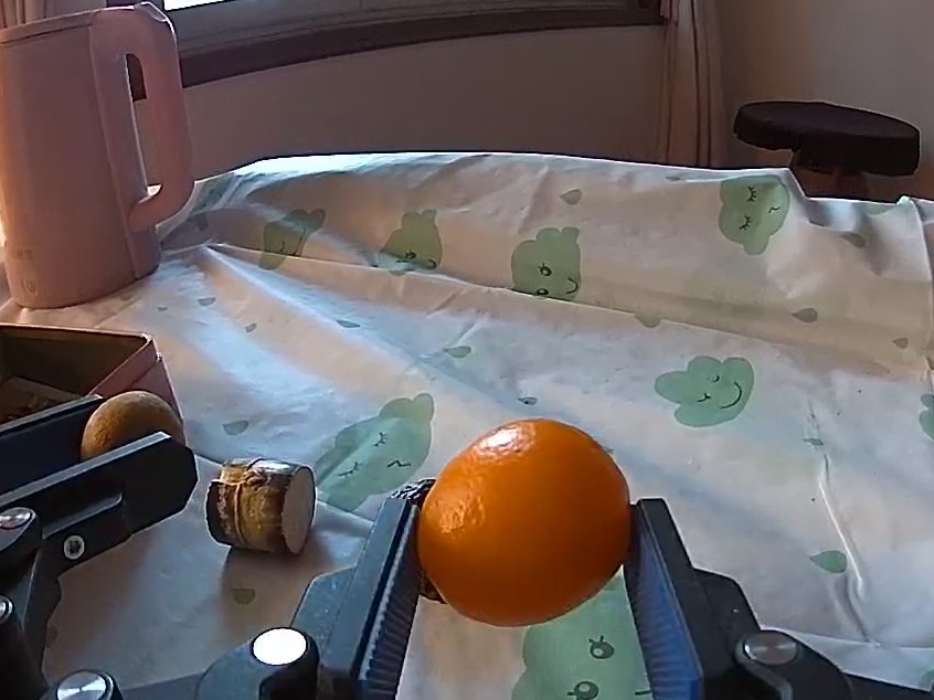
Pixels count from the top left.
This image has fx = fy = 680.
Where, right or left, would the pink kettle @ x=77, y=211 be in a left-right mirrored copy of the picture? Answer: right
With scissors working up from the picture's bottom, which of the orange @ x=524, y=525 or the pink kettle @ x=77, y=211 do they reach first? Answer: the orange
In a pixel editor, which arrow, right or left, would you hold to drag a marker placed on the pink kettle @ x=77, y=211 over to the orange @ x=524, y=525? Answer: right
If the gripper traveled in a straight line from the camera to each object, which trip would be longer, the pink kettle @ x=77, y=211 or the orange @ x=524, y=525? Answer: the pink kettle
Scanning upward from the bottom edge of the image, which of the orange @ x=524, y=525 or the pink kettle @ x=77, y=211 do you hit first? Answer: the orange
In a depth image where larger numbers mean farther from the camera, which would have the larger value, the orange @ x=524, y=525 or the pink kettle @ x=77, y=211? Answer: the pink kettle
